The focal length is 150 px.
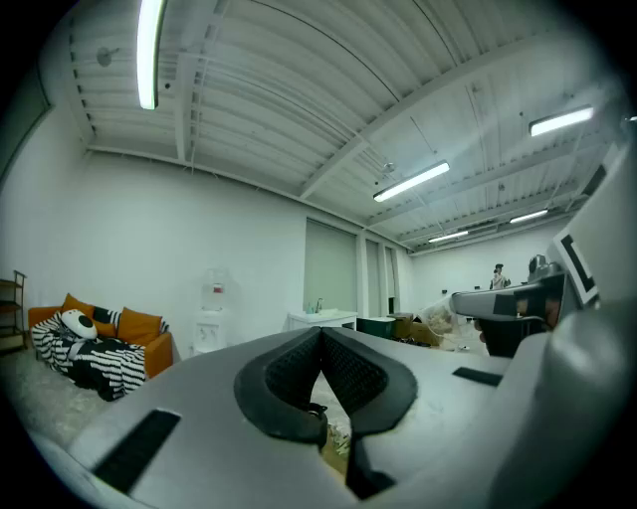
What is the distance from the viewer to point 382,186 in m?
2.429

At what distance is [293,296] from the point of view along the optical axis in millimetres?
2272

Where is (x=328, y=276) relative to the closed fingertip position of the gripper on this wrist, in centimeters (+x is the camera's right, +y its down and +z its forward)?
(16.0, 41.0, 281.1)

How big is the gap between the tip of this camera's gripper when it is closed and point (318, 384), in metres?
2.026

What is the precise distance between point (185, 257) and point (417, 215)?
4537 millimetres

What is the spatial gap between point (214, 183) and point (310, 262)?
2.026 metres

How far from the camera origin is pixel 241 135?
1.463 meters

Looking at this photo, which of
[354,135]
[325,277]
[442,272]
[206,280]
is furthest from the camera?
[442,272]

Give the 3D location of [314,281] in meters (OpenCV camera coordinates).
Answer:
(-0.114, 0.514, 2.671)

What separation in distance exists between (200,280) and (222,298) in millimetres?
416

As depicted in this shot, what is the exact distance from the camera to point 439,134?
1283 mm

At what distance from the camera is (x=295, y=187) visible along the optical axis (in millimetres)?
2465

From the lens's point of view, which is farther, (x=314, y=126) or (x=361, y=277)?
(x=361, y=277)

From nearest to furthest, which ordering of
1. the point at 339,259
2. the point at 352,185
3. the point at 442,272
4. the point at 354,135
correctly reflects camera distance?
the point at 354,135
the point at 352,185
the point at 339,259
the point at 442,272

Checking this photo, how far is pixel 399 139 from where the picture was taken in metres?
1.500

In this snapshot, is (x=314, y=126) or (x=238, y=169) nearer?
(x=314, y=126)

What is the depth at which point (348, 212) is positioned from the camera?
10.624 ft

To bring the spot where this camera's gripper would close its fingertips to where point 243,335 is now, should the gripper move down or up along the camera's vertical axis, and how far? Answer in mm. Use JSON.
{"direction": "down", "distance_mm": 1028}

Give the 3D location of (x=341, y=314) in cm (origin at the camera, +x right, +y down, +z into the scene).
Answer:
(35.0, 100.4, 234.2)

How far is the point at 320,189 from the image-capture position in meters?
2.586

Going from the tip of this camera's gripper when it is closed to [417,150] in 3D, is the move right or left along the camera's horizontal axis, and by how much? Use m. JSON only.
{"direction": "right", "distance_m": 1.312}

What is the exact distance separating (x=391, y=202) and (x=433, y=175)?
1310 mm

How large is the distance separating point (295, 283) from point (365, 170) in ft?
6.847

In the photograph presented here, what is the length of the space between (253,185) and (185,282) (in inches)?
68.83

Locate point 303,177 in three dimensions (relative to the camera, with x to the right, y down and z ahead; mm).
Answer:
(-281, -1236, 2285)

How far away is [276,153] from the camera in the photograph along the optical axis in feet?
5.923

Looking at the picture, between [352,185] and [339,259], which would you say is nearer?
[352,185]
